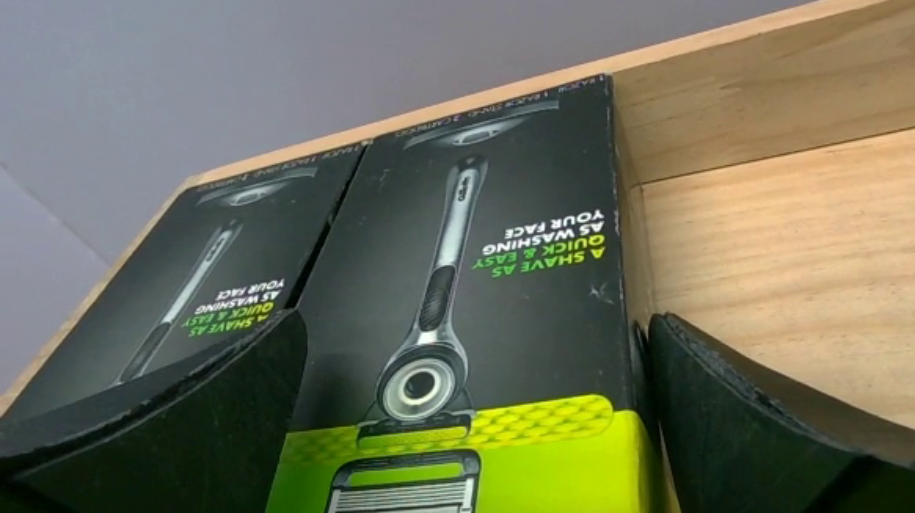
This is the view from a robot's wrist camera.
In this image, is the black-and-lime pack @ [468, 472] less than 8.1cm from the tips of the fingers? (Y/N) Y
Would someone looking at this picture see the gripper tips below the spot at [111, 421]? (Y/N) N
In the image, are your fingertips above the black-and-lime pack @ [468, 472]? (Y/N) Y
